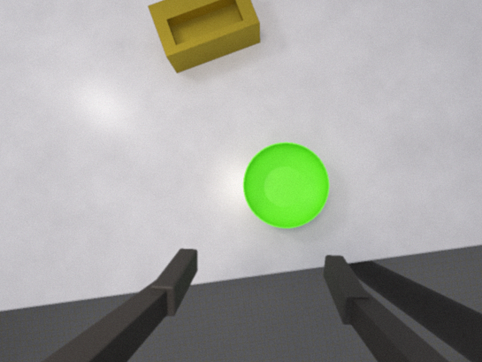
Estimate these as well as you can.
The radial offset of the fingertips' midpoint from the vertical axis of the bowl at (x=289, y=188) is 6.5 cm.
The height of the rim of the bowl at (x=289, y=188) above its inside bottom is 2.5 cm.
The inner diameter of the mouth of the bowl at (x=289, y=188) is 10.1 cm.
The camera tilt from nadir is 8°.
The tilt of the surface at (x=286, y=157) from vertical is 61°.
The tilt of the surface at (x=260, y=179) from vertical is 65°.
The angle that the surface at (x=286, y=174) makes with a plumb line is 90°.
